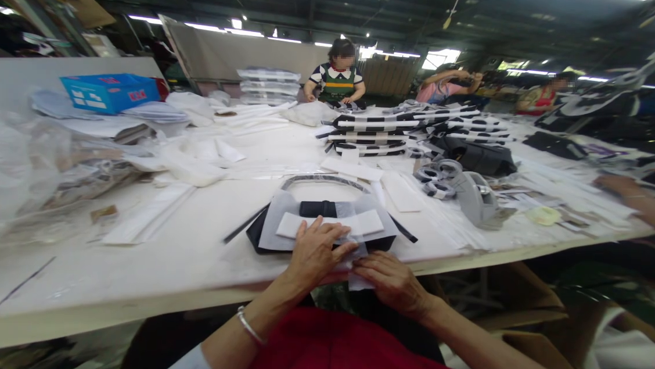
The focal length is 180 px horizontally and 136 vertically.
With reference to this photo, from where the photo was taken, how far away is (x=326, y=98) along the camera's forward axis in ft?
4.901

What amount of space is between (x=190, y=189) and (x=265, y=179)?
0.195 metres

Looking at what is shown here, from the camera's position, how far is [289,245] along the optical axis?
0.368 meters

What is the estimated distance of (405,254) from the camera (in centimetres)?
41.7

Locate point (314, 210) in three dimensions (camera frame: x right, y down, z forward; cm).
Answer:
(-3.2, 8.3, 45.4)

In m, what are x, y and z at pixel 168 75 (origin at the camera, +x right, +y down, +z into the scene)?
(-3.469, -3.144, 3.752)

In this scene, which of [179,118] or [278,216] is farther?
[179,118]

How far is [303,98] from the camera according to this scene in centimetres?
139.5

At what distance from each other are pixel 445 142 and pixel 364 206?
0.543 meters

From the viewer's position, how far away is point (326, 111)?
101.4 cm

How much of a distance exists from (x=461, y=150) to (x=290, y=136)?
740mm

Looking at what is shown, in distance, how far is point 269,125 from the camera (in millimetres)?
999

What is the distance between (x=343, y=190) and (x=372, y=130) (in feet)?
1.132

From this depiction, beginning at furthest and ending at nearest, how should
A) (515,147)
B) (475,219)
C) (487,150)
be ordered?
1. (515,147)
2. (487,150)
3. (475,219)

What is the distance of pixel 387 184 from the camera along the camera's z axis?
1.935ft

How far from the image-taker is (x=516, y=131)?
1.035 m

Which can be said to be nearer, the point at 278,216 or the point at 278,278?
the point at 278,278

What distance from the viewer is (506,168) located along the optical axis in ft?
2.038

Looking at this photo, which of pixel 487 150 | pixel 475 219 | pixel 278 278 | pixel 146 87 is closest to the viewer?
pixel 278 278

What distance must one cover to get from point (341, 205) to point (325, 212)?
4.6 cm

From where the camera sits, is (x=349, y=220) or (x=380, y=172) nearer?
(x=349, y=220)

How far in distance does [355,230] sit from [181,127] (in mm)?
921

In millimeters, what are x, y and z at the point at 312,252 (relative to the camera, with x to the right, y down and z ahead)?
(-23, 146, 316)
